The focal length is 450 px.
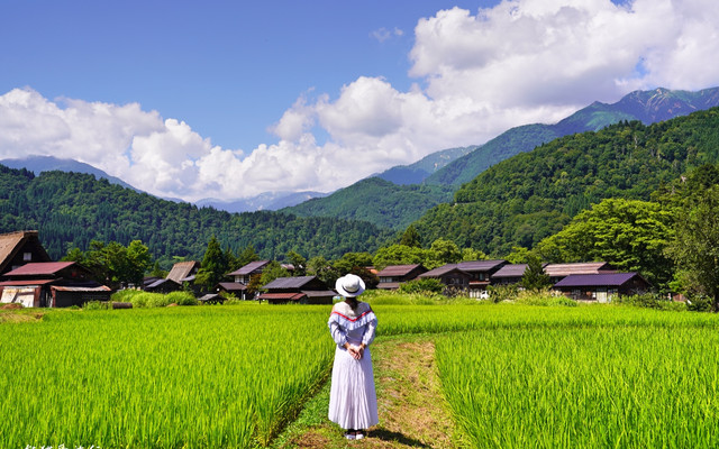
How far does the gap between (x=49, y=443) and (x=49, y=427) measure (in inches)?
18.3

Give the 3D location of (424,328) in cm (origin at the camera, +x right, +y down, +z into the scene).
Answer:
(265, 426, 1855)

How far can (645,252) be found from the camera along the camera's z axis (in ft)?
183

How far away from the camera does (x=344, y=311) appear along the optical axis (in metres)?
6.71

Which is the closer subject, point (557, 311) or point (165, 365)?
point (165, 365)

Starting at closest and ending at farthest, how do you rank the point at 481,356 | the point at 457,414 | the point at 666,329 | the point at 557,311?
the point at 457,414
the point at 481,356
the point at 666,329
the point at 557,311

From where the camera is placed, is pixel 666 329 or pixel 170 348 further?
pixel 666 329

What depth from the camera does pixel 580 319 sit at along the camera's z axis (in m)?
20.9

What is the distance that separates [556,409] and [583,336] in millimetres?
9660

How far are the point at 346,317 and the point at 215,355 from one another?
441 centimetres

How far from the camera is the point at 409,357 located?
1318 centimetres

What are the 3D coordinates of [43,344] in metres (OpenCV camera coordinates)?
(-8.40, 3.18, 12.03)

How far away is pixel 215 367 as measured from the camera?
820 cm

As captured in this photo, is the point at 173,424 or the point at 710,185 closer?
the point at 173,424

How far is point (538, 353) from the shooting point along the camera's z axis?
10.0m

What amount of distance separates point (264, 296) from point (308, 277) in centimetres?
736

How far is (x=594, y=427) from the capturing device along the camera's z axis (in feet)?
15.2

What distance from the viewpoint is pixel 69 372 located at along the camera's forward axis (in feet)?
26.1

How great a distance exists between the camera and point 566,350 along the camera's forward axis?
1052 cm

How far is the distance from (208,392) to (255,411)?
85 cm

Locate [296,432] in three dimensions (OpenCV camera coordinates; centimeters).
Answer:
(-88, 288, 627)

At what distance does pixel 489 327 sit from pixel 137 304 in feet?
98.4

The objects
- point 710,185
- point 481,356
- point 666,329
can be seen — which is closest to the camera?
point 481,356
